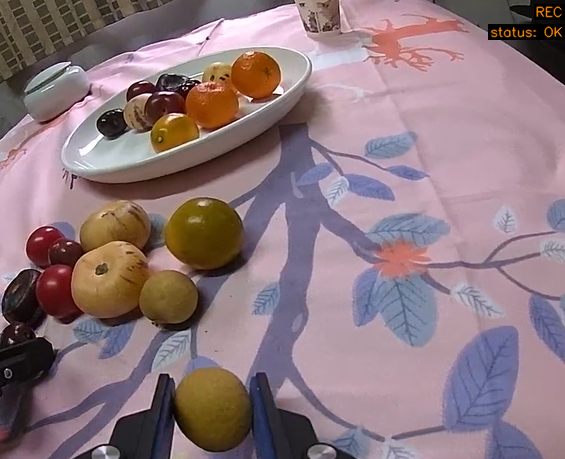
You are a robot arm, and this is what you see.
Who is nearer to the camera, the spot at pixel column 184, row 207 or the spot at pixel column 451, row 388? the spot at pixel column 451, row 388
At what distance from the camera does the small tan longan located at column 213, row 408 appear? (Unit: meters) 0.10 metres
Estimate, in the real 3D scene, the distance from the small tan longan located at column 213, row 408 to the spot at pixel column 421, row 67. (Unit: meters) 0.35 metres
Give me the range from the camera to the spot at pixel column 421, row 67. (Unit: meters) 0.33 metres
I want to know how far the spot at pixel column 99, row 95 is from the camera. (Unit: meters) 0.58 metres
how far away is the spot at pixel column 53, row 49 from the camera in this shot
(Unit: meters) 1.08 metres
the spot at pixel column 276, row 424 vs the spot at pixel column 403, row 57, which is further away the spot at pixel column 403, row 57
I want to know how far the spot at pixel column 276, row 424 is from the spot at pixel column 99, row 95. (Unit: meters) 0.66 metres
